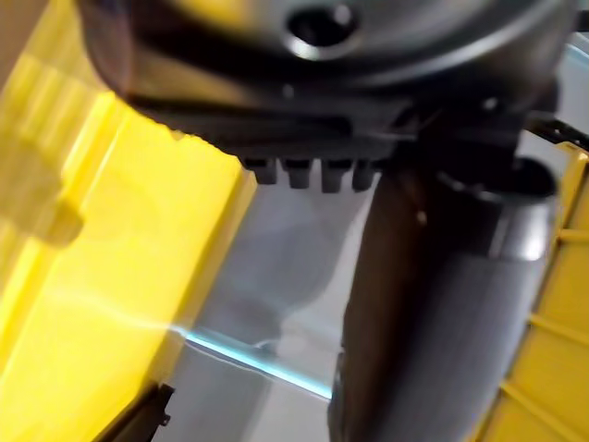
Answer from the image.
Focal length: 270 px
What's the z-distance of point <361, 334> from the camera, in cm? around 6.1 cm
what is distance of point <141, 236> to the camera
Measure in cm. around 18.1 cm
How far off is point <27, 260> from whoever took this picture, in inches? around 4.5 in
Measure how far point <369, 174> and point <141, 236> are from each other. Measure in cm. around 15.8 cm
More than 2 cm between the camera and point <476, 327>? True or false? true
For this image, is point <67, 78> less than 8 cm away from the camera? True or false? false
